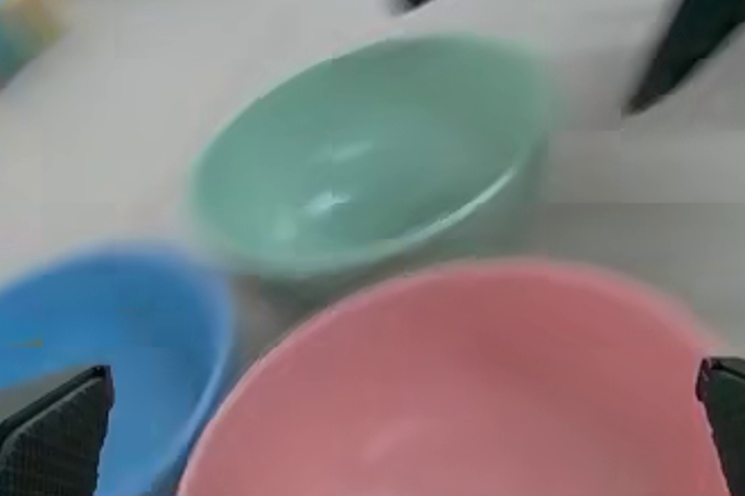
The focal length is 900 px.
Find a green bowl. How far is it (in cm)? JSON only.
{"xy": [389, 158], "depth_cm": 36.9}
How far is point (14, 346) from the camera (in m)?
0.325
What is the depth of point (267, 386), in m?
0.249
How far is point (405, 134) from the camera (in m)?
0.366
